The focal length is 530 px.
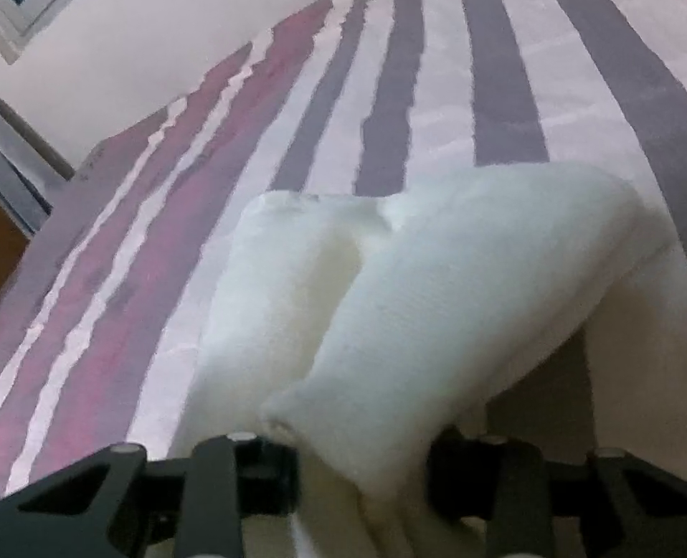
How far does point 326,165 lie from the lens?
46.2 cm

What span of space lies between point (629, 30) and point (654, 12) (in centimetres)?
3.8

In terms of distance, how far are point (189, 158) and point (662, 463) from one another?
2.327ft

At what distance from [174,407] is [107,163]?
91.9 cm

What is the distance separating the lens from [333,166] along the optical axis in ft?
1.482

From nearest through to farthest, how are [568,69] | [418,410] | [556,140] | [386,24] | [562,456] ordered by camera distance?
[418,410], [562,456], [556,140], [568,69], [386,24]

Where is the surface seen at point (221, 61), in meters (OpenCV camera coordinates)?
(-0.287, -0.503, 1.142)

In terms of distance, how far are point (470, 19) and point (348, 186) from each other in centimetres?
27.8

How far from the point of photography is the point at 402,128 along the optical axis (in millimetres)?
430

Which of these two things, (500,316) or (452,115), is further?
(452,115)

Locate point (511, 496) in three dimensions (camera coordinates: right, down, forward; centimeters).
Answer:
(2.5, 3.3, 7.3)

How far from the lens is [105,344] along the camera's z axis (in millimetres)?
472

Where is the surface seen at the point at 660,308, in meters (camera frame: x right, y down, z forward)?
(0.135, 0.012, 0.200)

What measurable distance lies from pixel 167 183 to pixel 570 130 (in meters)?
0.560

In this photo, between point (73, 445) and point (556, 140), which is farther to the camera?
point (73, 445)

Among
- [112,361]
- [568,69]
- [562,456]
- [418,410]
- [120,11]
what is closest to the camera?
[418,410]

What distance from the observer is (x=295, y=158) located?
50.9 cm

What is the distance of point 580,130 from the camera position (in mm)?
305

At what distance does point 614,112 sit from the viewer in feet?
0.980

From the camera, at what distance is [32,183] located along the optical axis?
129.6 cm

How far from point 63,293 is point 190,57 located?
71.9 cm

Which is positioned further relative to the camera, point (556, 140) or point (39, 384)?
point (39, 384)

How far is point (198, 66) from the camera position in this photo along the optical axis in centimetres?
116.0
